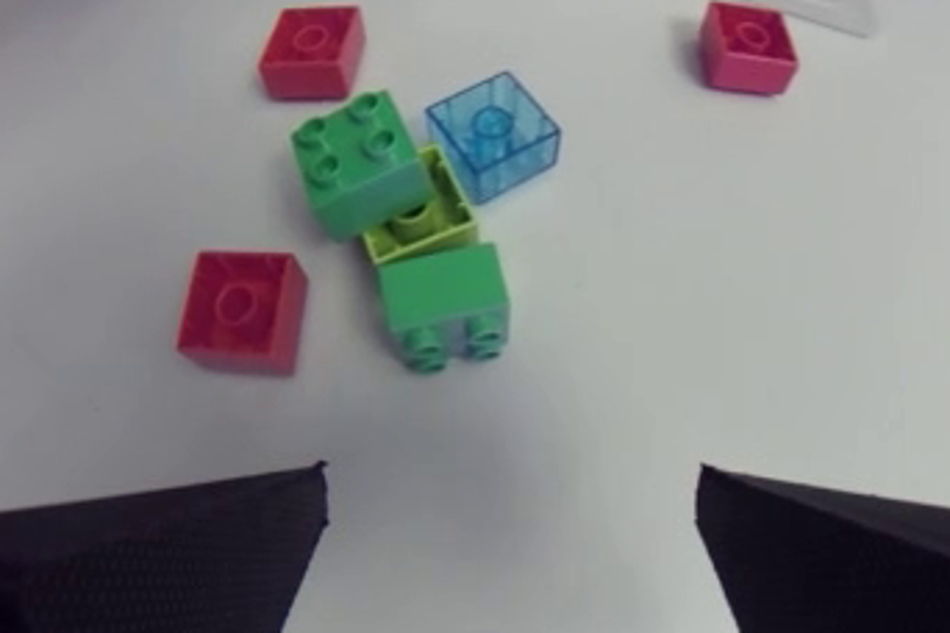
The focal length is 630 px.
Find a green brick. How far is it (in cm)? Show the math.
Position in the image: (362, 170)
Edge pixels: (306, 191), (411, 139)
Size in the image = √((411 - 306)² + (191 - 139)²) = 117 px
True size ≈ 3.1 cm
Distance from the camera = focal length · true size / size in the image = 630 · 3.1 / 117 = 16.7 cm
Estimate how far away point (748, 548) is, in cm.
9.4
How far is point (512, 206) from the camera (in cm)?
20.5
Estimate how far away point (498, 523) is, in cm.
17.0
